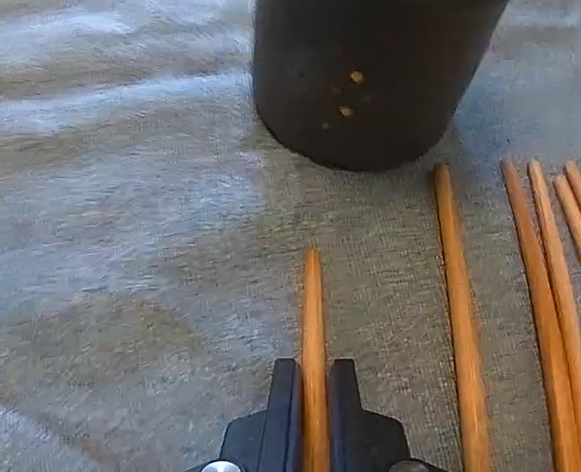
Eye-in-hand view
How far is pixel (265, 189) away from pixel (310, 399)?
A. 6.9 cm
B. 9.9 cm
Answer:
A
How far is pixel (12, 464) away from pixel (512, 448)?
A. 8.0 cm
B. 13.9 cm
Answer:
B
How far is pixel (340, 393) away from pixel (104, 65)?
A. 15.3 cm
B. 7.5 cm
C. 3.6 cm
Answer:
A
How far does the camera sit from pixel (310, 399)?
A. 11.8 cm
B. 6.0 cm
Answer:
A
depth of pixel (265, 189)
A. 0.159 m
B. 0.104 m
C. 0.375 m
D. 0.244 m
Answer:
A
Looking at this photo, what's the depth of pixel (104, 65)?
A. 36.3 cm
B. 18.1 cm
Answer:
B
